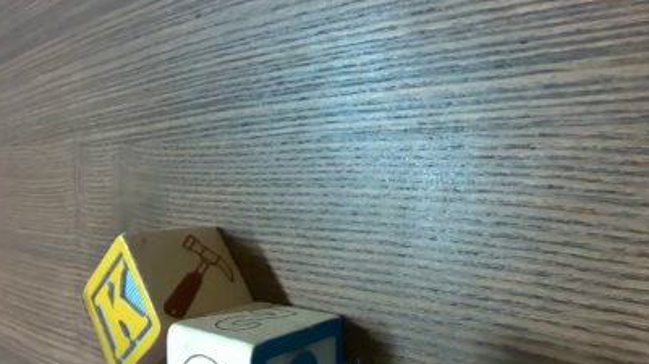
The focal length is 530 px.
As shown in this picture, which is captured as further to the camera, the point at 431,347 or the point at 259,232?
the point at 259,232

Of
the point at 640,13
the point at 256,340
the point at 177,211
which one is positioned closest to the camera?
the point at 640,13

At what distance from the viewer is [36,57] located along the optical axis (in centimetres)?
24.4

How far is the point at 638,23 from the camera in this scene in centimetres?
8.6

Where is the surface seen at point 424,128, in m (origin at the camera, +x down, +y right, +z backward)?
(-0.012, 0.022, -0.113)

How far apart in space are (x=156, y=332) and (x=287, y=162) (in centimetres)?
5.3

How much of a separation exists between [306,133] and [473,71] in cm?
4.7

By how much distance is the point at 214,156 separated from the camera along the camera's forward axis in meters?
0.161

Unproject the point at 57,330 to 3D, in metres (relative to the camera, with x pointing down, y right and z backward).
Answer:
(0.065, -0.115, -0.235)

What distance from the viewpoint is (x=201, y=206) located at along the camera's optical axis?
166 mm

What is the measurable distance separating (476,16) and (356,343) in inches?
3.12

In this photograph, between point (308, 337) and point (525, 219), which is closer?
point (525, 219)

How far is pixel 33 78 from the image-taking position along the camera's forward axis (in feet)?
0.810

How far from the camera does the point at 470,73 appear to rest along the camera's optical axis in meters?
0.106

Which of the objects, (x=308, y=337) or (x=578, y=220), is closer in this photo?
(x=578, y=220)

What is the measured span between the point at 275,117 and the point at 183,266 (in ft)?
0.154

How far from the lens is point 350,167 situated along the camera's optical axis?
0.127 metres

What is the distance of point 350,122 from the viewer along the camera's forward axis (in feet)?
0.416

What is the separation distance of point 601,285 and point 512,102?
0.038 meters

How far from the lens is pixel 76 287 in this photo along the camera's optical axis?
0.729 ft

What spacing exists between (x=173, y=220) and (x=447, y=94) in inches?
4.12

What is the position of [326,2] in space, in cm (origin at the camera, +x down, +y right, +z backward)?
(-4.4, 0.1, -13.1)

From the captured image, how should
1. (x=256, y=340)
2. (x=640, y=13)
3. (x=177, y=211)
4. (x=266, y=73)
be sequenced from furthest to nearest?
(x=177, y=211)
(x=266, y=73)
(x=256, y=340)
(x=640, y=13)
